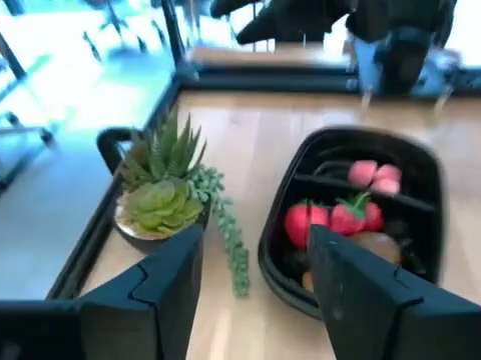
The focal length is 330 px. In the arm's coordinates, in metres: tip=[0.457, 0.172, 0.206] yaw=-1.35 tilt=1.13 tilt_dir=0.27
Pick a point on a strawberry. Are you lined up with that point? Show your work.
Strawberry: pixel (304, 215)
Going straight down, the gripper lands: below the picture
Error right in the picture ≈ 0.047 m
Error up in the picture ≈ 0.140 m
Picture right, in the arm's axes = (cos(yaw), sin(yaw)) = (cos(-1.35), sin(-1.35)) = (0.219, -0.976)
Picture up, in the arm's axes = (-sin(yaw), cos(yaw)) = (0.976, 0.219)
Move = error right · picture right + error up · picture up = 0.047 · (0.219, -0.976) + 0.140 · (0.976, 0.219) = (0.147, -0.015) m
New position = tip + move = (0.457, 0.172) + (0.147, -0.015) = (0.604, 0.157) m
Distance to move = √(0.147² + (-0.015)²) = 0.148 m
Lined up (within 0.02 m)? 0.148 ≥ 0.02, so no
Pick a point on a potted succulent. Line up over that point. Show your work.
Potted succulent: pixel (170, 198)
Going straight down, the gripper lands: below the picture
Error right in the picture ≈ -0.079 m
Error up in the picture ≈ 0.142 m
Picture right, in the arm's axes = (cos(yaw), sin(yaw)) = (cos(-1.35), sin(-1.35)) = (0.219, -0.976)
Picture up, in the arm's axes = (-sin(yaw), cos(yaw)) = (0.976, 0.219)
Move = error right · picture right + error up · picture up = -0.079 · (0.219, -0.976) + 0.142 · (0.976, 0.219) = (0.121, 0.108) m
New position = tip + move = (0.457, 0.172) + (0.121, 0.108) = (0.578, 0.280) m
Distance to move = √(0.121² + 0.108²) = 0.162 m
Lined up before the move (within 0.02 m)? 0.162 ≥ 0.02, so no
